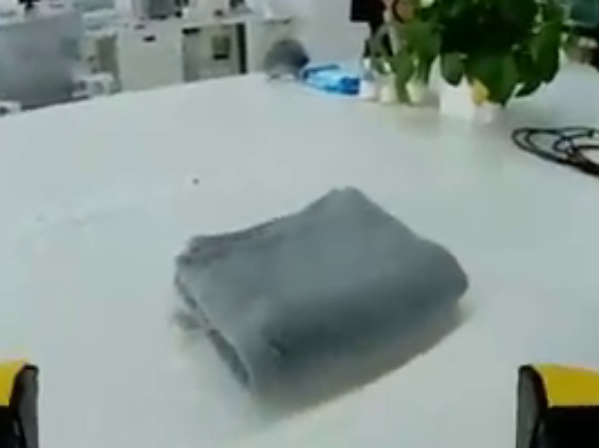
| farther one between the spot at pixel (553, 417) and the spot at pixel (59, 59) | The spot at pixel (59, 59). |
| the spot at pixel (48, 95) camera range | 2.104 m. |
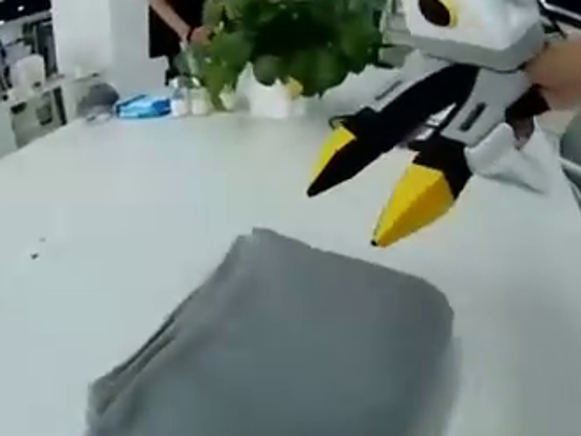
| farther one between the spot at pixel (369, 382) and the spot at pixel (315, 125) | The spot at pixel (315, 125). |
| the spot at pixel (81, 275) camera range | 0.315 m. |
